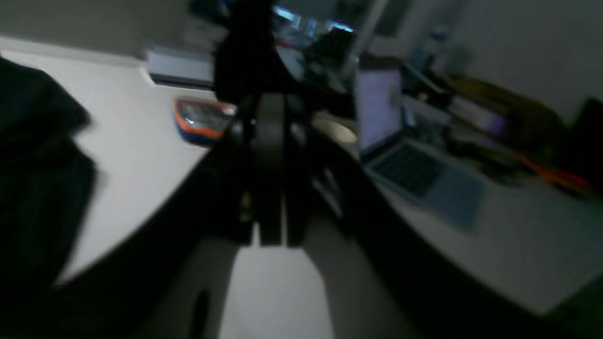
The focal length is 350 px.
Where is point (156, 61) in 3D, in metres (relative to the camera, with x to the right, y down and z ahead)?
(-0.304, -0.226, 0.695)

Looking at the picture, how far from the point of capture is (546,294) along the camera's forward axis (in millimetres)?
541

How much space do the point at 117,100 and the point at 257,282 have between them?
1.246ft

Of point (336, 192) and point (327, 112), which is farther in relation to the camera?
point (327, 112)

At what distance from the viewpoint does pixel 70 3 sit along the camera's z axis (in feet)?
2.011

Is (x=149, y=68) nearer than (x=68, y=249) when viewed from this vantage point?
No

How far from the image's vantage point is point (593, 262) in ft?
2.358

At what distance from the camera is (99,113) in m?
0.468

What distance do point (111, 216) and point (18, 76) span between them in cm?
31.1

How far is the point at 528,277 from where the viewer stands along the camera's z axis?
55.9 cm

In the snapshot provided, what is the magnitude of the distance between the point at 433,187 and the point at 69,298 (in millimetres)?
741

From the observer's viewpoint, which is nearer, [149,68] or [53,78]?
[53,78]

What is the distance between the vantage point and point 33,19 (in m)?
0.592

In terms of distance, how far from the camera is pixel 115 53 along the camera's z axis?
0.701 metres

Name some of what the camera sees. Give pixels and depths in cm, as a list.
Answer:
- laptop (409, 166): 77.6 cm

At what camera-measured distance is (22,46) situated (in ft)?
1.898

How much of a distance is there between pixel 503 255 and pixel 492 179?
422 mm

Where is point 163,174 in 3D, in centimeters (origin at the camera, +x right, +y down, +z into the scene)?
(-16.7, 0.6, 41.0)
